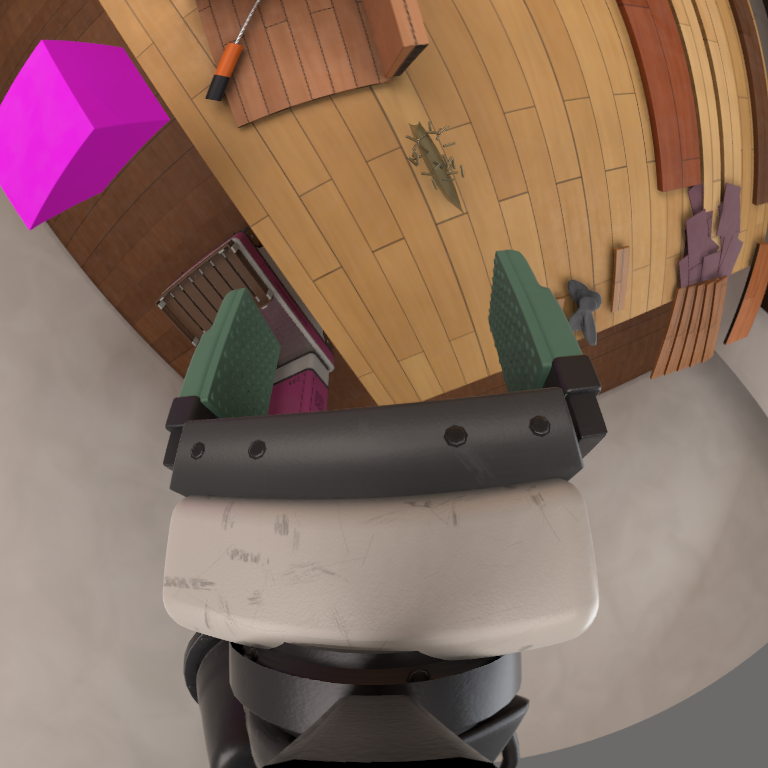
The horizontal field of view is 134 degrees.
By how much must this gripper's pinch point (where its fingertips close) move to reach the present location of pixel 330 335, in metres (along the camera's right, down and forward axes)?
(-0.158, -0.114, 0.853)

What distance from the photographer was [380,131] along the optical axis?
0.588 m

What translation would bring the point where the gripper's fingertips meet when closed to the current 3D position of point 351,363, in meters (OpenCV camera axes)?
(-0.102, -0.034, 0.937)

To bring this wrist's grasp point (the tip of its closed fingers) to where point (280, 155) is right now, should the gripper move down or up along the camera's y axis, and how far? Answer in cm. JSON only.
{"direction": "up", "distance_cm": 49.5}

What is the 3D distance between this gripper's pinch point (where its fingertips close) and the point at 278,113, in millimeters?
737

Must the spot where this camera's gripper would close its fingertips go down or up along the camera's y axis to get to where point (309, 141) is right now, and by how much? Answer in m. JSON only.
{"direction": "up", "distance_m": 0.518}

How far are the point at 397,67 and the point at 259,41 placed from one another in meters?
0.332

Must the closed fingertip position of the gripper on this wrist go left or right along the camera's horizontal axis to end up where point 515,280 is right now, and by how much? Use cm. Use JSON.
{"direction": "right", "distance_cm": 4.6}

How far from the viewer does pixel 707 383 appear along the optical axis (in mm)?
1925

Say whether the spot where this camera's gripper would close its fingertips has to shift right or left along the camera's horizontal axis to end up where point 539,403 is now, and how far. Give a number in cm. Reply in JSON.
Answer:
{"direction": "right", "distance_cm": 3.7}

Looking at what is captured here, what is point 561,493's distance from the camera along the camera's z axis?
53 mm

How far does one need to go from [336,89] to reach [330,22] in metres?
0.175

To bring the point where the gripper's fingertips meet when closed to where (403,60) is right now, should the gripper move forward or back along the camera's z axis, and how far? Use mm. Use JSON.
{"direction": "forward", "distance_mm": 215}

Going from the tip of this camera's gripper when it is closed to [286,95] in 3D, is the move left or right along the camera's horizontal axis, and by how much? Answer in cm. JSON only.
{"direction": "left", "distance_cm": 20.6}

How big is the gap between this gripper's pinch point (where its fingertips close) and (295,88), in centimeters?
72.2

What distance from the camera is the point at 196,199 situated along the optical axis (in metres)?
1.218

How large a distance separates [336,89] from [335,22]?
0.174 m

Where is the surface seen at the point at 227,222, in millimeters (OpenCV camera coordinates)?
(-759, -783, 1331)

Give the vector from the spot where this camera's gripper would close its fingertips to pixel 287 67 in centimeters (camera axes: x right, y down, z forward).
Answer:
(-20.1, -64.1, 31.5)

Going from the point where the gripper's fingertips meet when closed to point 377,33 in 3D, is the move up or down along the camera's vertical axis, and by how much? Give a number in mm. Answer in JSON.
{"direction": "up", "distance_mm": 624}
